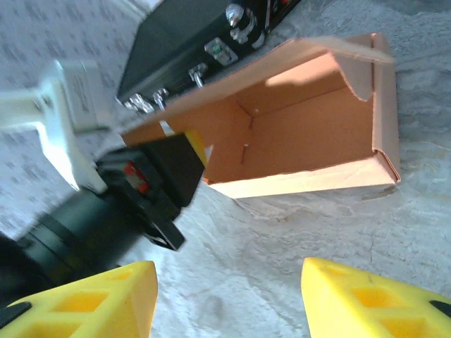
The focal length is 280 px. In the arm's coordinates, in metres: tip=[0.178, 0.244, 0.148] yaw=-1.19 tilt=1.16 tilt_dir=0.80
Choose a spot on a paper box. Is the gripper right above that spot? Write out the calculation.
Paper box: pixel (303, 120)
Where the gripper would land: (372, 300)
Gap right in the picture ≈ -0.015 m
Gap up in the picture ≈ 0.156 m
Picture right, in the arm's axes = (cos(yaw), sin(yaw)) = (cos(-1.19), sin(-1.19)) = (0.372, -0.928)
Picture up, in the arm's axes = (-sin(yaw), cos(yaw)) = (0.928, 0.372)
Move = gap right * picture right + gap up * picture up = -0.015 * (0.372, -0.928) + 0.156 * (0.928, 0.372) = (0.139, 0.072) m
Goal = tip + move = (0.178, 0.244) + (0.139, 0.072) = (0.317, 0.316) m
Distance to move = sqrt(0.139^2 + 0.072^2) = 0.157 m
Lined up (within 0.02 m)? 0.157 >= 0.02, so no
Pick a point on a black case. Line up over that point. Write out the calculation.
Black case: pixel (187, 40)
Where the gripper would land: (372, 300)
Gap right in the picture ≈ -0.121 m
Gap up in the picture ≈ 0.323 m
Picture right, in the arm's axes = (cos(yaw), sin(yaw)) = (cos(-1.19), sin(-1.19)) = (0.372, -0.928)
Picture up, in the arm's axes = (-sin(yaw), cos(yaw)) = (0.928, 0.372)
Move = gap right * picture right + gap up * picture up = -0.121 * (0.372, -0.928) + 0.323 * (0.928, 0.372) = (0.255, 0.232) m
Goal = tip + move = (0.178, 0.244) + (0.255, 0.232) = (0.433, 0.476) m
Distance to move = sqrt(0.255^2 + 0.232^2) = 0.345 m
Lined up before moving (within 0.02 m)? 0.345 >= 0.02, so no
